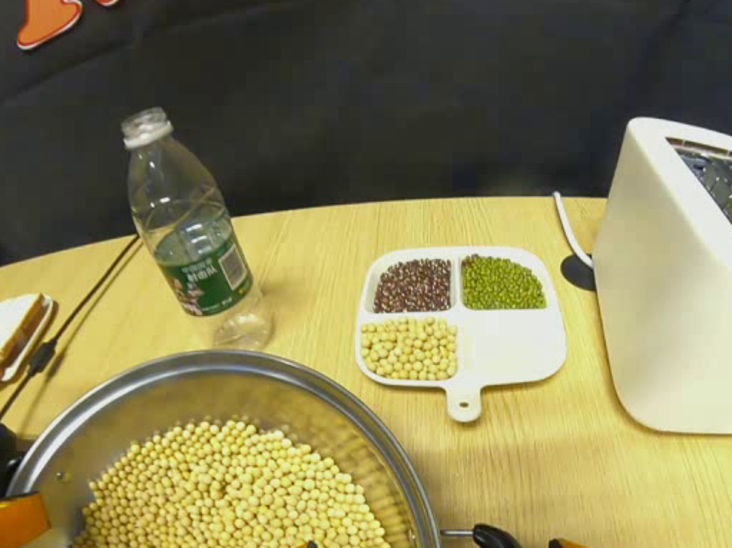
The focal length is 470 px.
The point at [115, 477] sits 242 millimeters from the camera.
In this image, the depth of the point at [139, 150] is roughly 237 millimeters.
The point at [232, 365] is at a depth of 244 millimeters.
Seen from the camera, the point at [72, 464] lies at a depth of 231 millimeters.
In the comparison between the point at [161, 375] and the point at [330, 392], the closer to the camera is the point at [330, 392].
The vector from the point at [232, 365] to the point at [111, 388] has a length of 85 millimeters.
